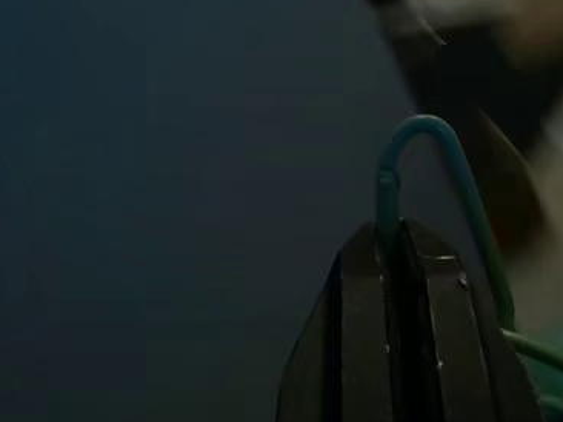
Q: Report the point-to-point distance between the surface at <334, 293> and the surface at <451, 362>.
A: That's roughly 0.8 in.
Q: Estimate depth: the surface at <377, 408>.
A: That's 2.8 in.
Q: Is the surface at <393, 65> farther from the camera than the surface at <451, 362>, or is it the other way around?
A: Probably the surface at <393, 65>.
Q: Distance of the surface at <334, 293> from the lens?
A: I'd estimate 3.4 in.
